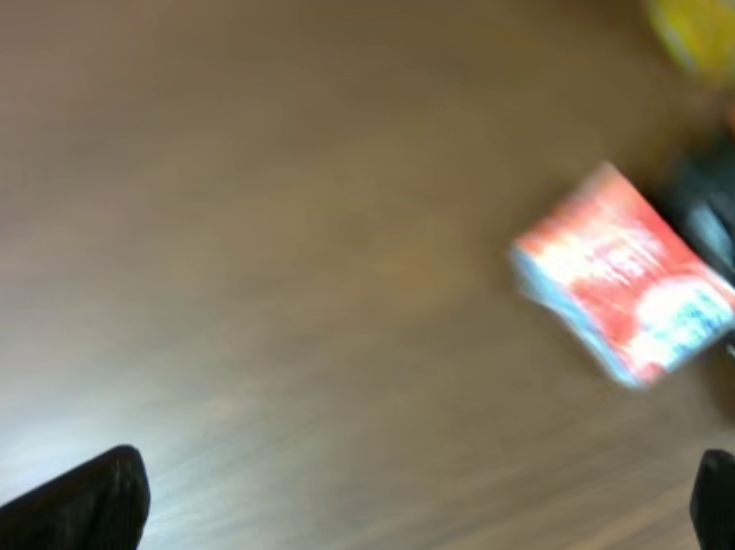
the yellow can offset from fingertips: 12.9cm to the right, then 7.4cm up, then 18.7cm forward.
